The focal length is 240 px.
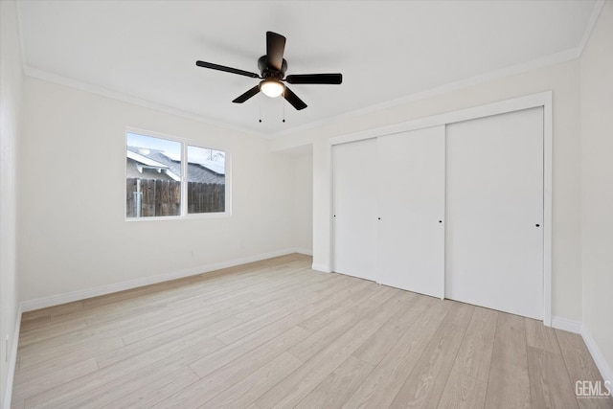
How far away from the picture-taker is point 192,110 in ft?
12.1

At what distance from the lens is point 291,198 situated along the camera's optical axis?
5.62 metres

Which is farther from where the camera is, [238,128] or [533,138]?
[238,128]

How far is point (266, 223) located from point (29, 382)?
3700 mm

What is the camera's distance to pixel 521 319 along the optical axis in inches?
93.7

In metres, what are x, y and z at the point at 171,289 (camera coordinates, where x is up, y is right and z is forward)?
(-1.16, -1.84, 3.21)

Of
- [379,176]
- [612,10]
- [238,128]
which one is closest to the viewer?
[612,10]

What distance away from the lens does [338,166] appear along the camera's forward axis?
3.93 meters

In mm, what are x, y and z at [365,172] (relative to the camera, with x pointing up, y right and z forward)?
(490, 913, 3645)

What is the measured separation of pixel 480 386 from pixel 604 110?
6.97 ft

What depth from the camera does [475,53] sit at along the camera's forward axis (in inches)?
87.9

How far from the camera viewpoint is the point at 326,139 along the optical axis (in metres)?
4.03

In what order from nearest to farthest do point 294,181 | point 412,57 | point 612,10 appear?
point 612,10, point 412,57, point 294,181

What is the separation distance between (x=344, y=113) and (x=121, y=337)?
384cm

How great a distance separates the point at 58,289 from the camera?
271 centimetres

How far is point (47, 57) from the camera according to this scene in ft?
7.67

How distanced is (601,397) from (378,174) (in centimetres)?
267

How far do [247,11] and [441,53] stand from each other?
1789 millimetres

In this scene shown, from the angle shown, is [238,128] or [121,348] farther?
[238,128]

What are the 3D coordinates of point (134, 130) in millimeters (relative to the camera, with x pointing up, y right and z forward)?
(1031, -2404, 3287)

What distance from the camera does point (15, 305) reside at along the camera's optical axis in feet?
6.90

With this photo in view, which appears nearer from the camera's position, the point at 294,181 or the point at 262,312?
the point at 262,312

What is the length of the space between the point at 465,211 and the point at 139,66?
397 centimetres
